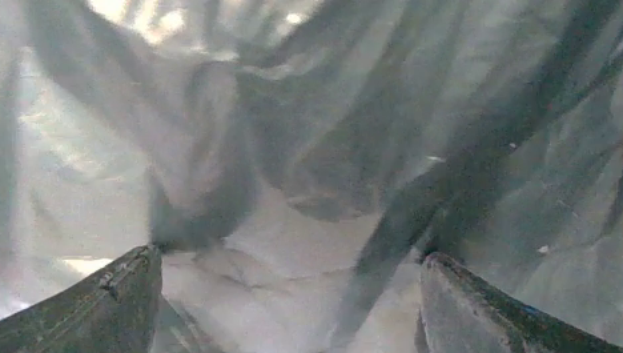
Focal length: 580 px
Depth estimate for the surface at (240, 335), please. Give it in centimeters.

17.2 centimeters from the camera.

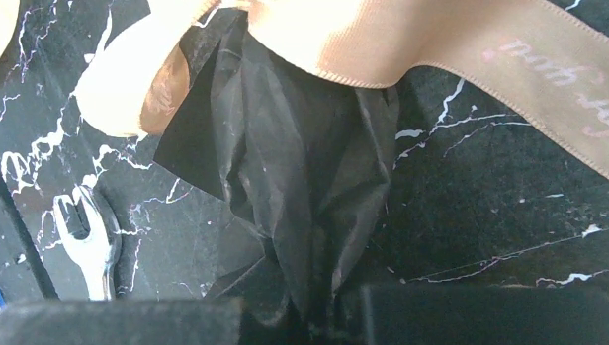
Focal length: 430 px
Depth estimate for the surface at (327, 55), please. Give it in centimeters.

8.6 centimeters from the camera.

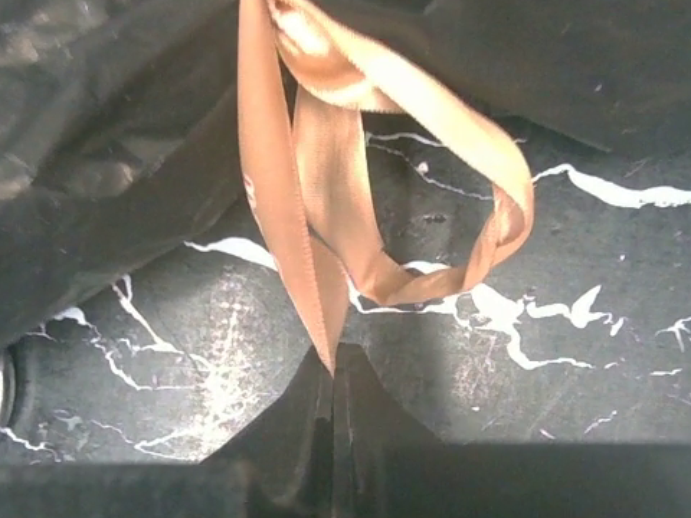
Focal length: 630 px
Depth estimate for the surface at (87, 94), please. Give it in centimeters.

12.8 centimeters from the camera.

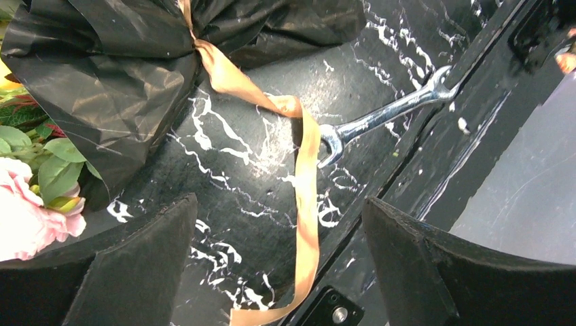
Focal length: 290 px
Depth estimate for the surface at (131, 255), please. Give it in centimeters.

8.6 centimeters from the camera.

